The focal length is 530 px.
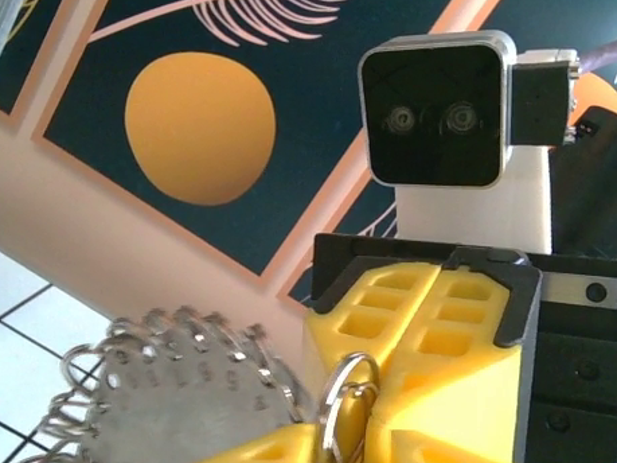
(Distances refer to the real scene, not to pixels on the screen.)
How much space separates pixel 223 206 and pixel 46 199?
222 millimetres

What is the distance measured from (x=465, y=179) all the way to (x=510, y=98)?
0.089 ft

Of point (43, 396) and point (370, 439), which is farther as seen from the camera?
point (43, 396)

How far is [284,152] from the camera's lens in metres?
0.638

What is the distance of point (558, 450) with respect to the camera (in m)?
0.152

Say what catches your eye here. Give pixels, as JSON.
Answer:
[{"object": "small wire ring", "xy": [350, 425]}]

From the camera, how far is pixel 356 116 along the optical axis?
24.28 inches

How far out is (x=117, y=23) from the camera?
0.616 meters

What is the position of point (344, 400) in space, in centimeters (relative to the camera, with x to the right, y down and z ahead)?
(0.7, 3.1, 9.7)

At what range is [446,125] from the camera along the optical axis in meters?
0.160

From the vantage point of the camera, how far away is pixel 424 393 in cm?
9.7

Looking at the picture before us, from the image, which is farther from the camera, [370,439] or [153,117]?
[153,117]

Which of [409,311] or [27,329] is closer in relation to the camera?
[409,311]

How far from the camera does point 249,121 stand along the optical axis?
632mm

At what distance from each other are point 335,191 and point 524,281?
1.689 feet

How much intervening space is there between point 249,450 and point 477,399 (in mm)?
48

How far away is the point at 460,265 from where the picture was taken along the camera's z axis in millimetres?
148

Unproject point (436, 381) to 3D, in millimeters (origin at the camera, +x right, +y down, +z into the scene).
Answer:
(25, 29, 100)
